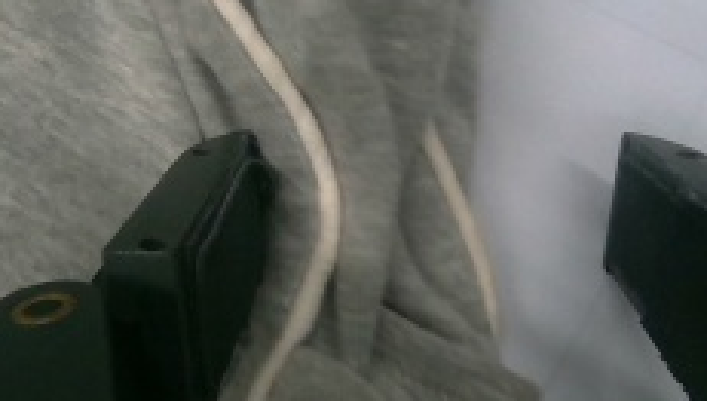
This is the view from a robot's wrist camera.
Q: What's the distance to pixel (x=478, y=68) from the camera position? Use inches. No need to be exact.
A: 4 in
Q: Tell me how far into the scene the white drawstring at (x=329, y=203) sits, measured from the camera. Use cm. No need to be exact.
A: 9 cm
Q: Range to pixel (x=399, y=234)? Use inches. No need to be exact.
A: 4 in
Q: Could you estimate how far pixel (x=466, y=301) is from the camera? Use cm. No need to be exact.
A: 9 cm
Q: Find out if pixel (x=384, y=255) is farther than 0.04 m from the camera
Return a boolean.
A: True
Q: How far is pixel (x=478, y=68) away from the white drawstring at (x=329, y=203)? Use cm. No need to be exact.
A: 4 cm
